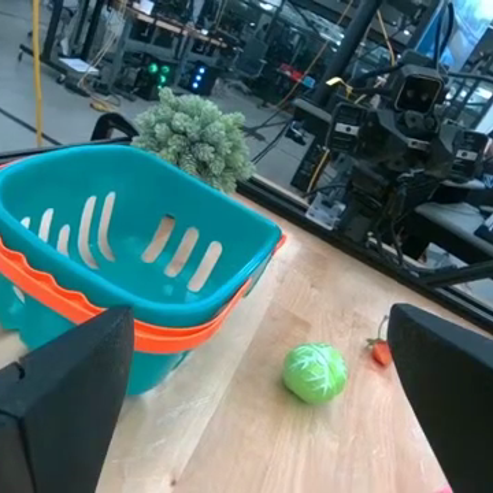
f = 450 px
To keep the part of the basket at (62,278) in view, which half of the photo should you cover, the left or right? right
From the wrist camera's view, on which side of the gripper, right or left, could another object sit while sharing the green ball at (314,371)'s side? right
